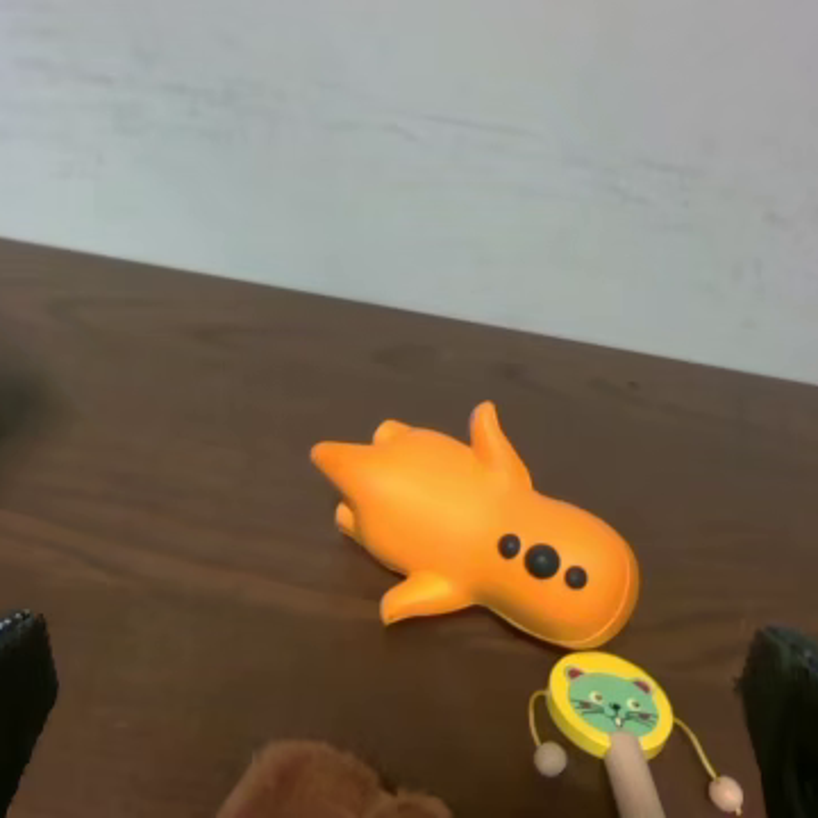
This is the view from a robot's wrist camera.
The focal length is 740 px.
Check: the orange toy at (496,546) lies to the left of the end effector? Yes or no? No
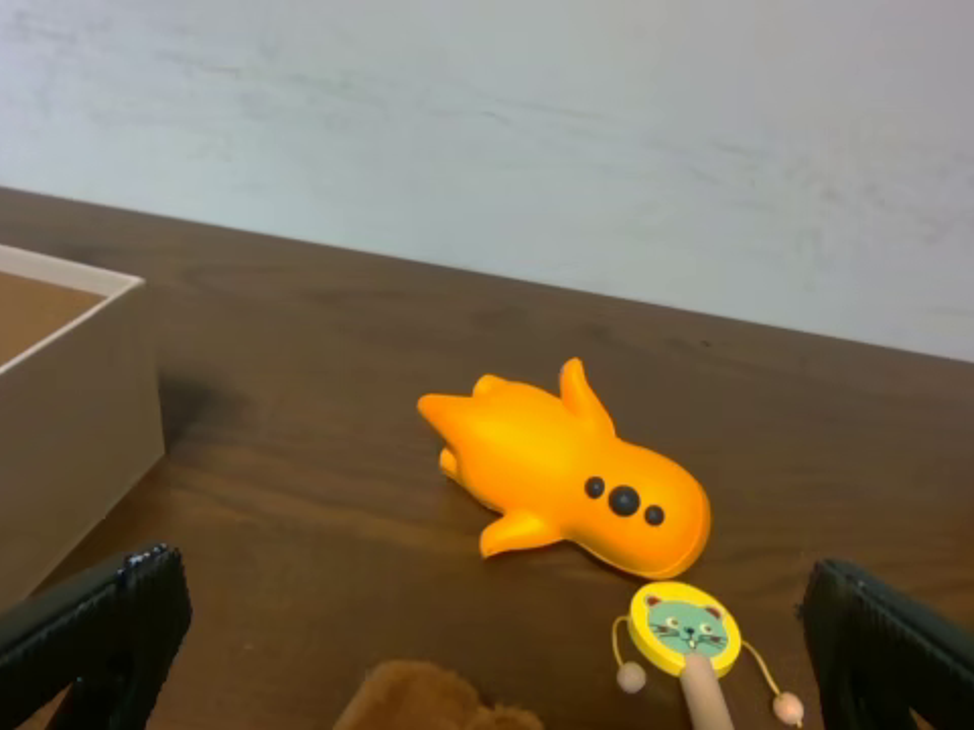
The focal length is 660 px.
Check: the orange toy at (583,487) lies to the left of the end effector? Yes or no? No
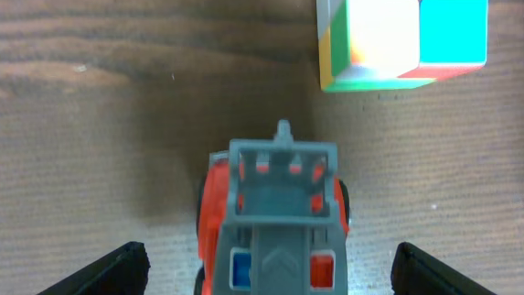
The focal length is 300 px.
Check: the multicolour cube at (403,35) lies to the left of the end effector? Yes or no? No
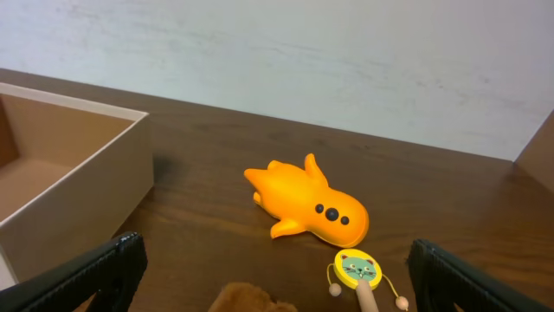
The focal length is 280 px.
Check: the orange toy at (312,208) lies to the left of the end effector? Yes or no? No
